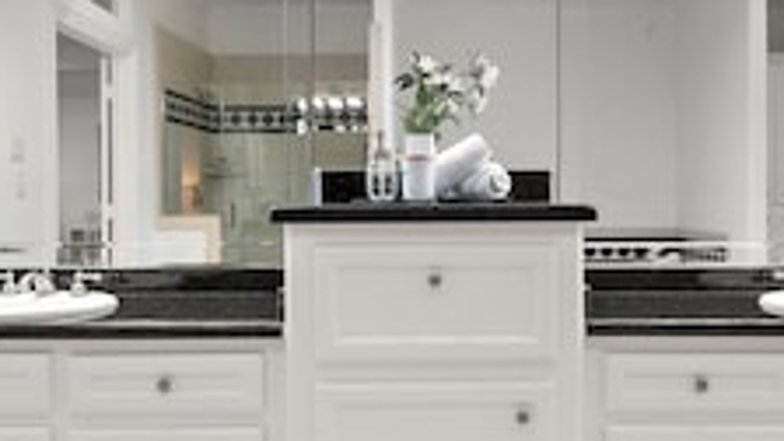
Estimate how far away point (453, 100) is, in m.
2.44
